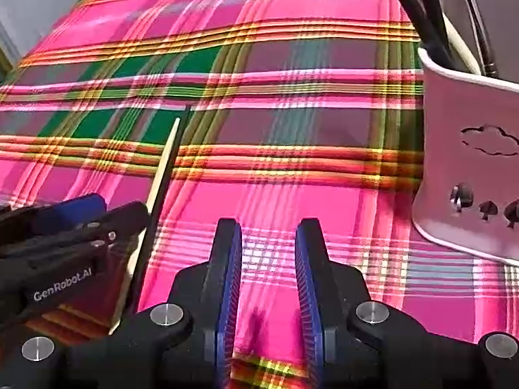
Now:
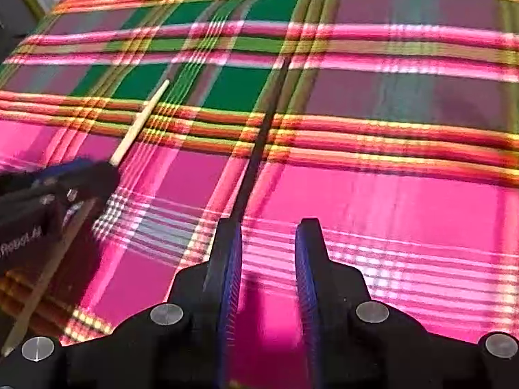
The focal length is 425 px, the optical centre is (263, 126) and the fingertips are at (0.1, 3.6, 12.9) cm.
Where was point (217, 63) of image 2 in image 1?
[153, 107]
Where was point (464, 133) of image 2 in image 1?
[335, 150]
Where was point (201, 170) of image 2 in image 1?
[139, 190]
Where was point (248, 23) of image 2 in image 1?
[178, 74]
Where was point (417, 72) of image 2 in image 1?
[304, 106]
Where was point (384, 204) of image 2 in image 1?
[269, 205]
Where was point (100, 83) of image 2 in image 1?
[62, 126]
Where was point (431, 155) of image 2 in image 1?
[308, 168]
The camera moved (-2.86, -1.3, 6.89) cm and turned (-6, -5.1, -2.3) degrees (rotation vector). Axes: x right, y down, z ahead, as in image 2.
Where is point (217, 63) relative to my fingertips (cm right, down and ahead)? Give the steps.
Same point in image 1: (153, 107)
Lens distortion: too large to triangulate
Depth ≈ 27.2 cm
Right of the camera = (x - centre x) · depth / focal length = (217 - 263) · 27.2 / 425 = -2.9 cm
Down from the camera = (y - centre y) · depth / focal length = (63 - 126) · 27.2 / 425 = -4.0 cm
From the fingertips = (right, down, depth) - fingertips = (-2.9, -4.0, 27.2) - (0.1, 3.6, 12.9) = (-3.0, -7.6, 14.3) cm
Is that point where the fingertips would close? no
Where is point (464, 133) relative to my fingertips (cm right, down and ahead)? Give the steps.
Same point in image 1: (335, 150)
Lens distortion: too large to triangulate
Depth ≈ 18.7 cm
Right of the camera ≈ 9.6 cm
Down from the camera ≈ 0.3 cm
From the fingertips = (right, down, depth) - fingertips = (9.6, 0.3, 18.7) - (0.1, 3.6, 12.9) = (9.5, -3.3, 5.8) cm
Is that point where the fingertips would close? no
